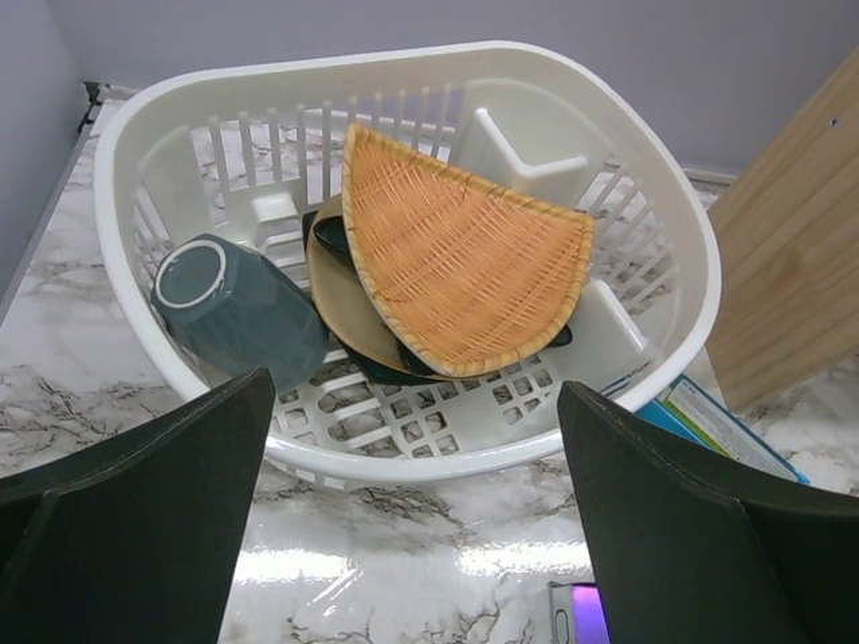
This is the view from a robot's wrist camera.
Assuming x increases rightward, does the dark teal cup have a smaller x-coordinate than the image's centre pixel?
yes
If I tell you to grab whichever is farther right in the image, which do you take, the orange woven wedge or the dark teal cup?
the orange woven wedge
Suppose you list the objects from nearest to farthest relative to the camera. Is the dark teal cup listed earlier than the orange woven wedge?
yes
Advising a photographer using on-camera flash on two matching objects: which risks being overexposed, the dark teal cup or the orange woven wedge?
the dark teal cup
